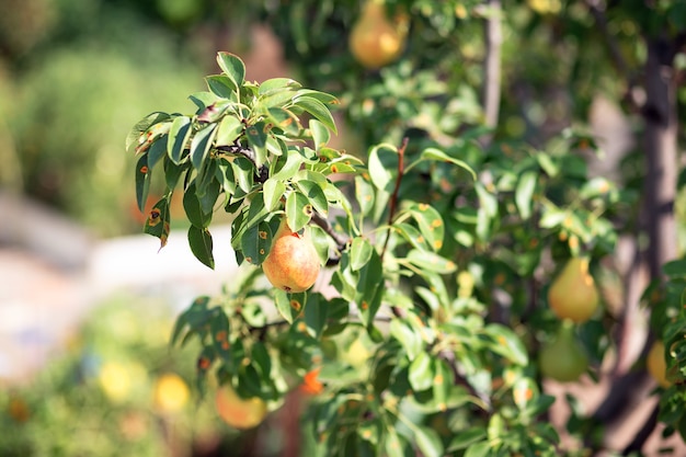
The thin twig at 395,193 appears at a camera distance of 1.47 m.
The camera is separated from the shaded leaf at 143,182 by 1.23 m.
Between the ripe yellow pear at 292,261 and the thin twig at 395,193, the distance is 0.23 m.
In camera coordinates, pixel 146,135 has a depth of 1.24 m.
The distance from the shaded leaf at 143,182 to the blurred yellow fruit at 239,409 is 0.50 m.
